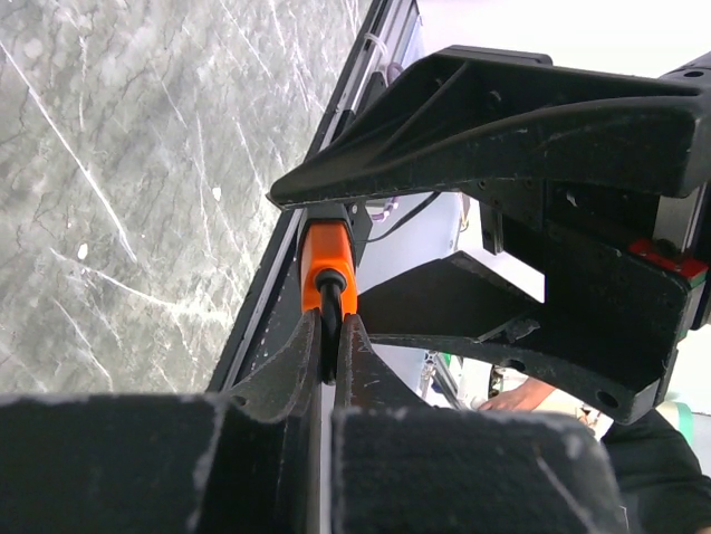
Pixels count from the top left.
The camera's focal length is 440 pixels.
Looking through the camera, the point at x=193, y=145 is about 29 centimeters away.
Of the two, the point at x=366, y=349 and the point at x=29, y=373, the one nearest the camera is the point at x=366, y=349.
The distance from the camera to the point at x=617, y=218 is 14 centimeters.
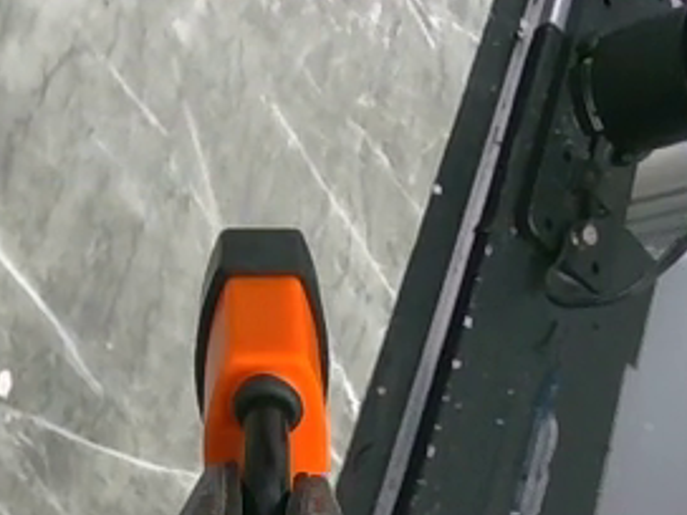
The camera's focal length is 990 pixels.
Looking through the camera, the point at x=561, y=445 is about 46 centimeters away.
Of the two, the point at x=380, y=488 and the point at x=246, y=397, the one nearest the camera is the point at x=246, y=397.
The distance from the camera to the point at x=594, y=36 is 52 centimeters.
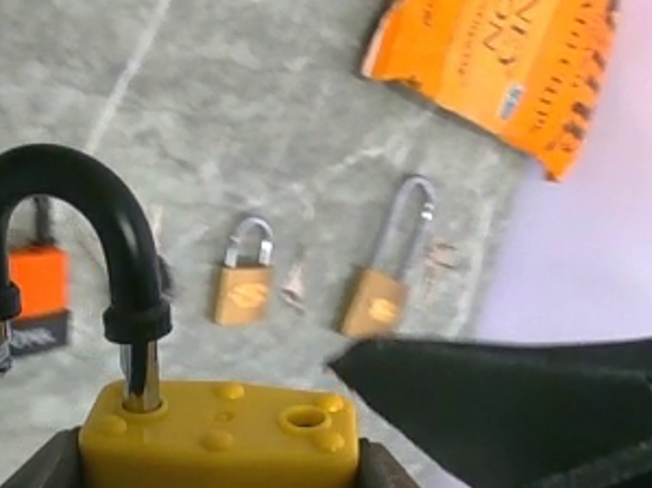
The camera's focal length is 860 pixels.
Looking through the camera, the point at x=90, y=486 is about 12 centimeters away.
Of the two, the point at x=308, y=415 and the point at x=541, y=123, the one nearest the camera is the point at x=308, y=415.
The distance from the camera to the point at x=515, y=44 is 57 centimeters.
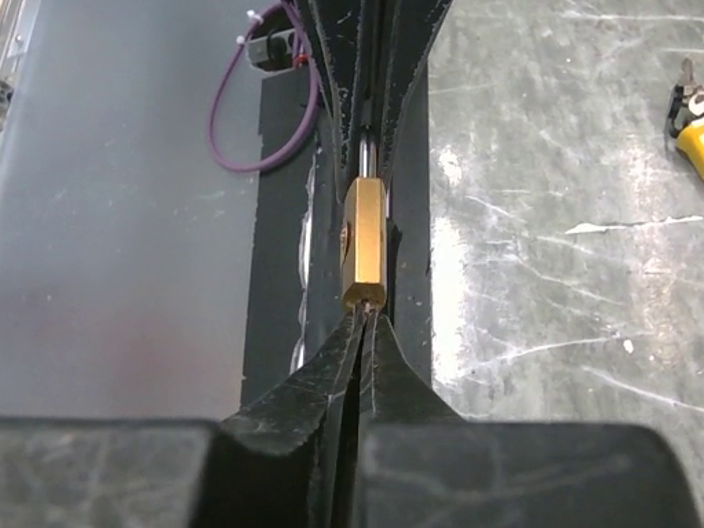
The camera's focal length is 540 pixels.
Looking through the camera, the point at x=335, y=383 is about 9 centimeters away.
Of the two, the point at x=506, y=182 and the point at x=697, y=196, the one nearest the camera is the point at x=697, y=196.
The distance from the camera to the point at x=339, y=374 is 10 centimeters.
